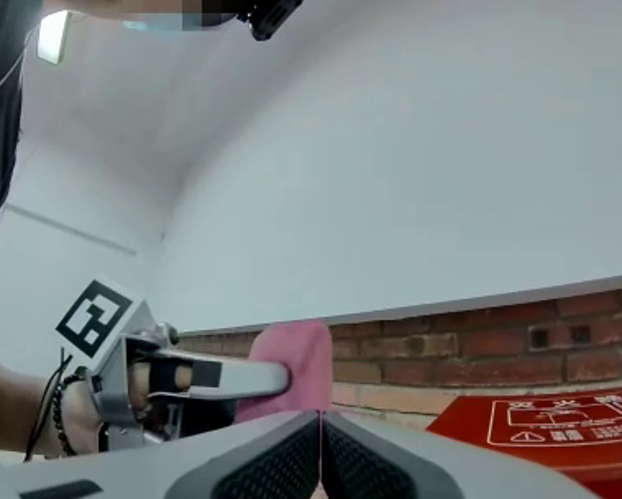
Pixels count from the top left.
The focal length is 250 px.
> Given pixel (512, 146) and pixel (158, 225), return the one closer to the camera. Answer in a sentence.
Depth-wise, of pixel (512, 146) and pixel (158, 225), the nearer is pixel (512, 146).
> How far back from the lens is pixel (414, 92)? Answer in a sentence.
Pixel (414, 92) has a depth from the camera of 23.2 inches.
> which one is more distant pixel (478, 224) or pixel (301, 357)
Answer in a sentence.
Of pixel (478, 224) and pixel (301, 357), the one farther from the camera is pixel (478, 224).
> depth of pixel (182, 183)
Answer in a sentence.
The camera sees pixel (182, 183) at a depth of 96.6 inches.
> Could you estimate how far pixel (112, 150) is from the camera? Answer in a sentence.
Pixel (112, 150) sits 82.3 inches from the camera.
